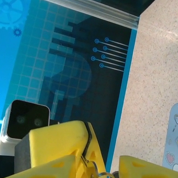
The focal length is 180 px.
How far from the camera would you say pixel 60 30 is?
710mm

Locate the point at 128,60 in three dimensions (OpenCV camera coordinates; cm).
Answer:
(16.0, -11.6, 73.4)

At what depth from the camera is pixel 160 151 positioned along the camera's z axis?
1.247ft

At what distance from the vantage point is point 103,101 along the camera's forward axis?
2.362 ft

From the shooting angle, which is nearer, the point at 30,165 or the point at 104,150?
the point at 30,165

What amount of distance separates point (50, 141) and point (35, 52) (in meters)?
0.624

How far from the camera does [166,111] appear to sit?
1.298ft

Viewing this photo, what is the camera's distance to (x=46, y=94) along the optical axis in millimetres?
675

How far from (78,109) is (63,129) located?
1.930 feet

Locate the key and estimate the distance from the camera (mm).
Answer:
[91, 173], 110 mm

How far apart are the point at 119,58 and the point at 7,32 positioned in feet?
1.430

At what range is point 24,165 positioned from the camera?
0.354ft

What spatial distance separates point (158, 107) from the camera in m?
0.428

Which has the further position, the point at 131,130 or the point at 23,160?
the point at 131,130

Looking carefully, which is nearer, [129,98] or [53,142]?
[53,142]

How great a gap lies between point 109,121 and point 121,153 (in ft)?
0.567

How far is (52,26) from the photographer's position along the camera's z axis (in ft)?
2.311

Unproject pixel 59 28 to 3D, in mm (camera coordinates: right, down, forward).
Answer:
(-112, -231, 709)
